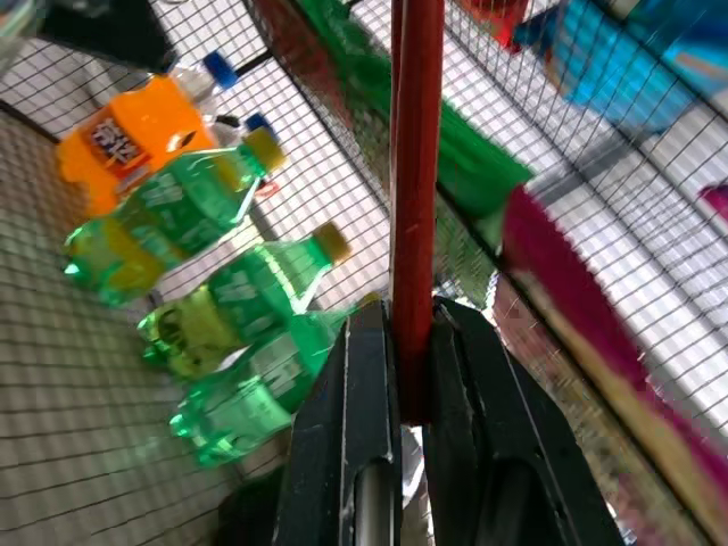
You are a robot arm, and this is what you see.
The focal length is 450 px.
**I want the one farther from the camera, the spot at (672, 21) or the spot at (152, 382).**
the spot at (152, 382)

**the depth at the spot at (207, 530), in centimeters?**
26.4 cm

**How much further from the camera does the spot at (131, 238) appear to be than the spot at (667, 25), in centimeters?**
7.6 cm

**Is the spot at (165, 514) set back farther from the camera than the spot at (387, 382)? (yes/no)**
yes

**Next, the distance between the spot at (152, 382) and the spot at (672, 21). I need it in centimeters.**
36.1 cm

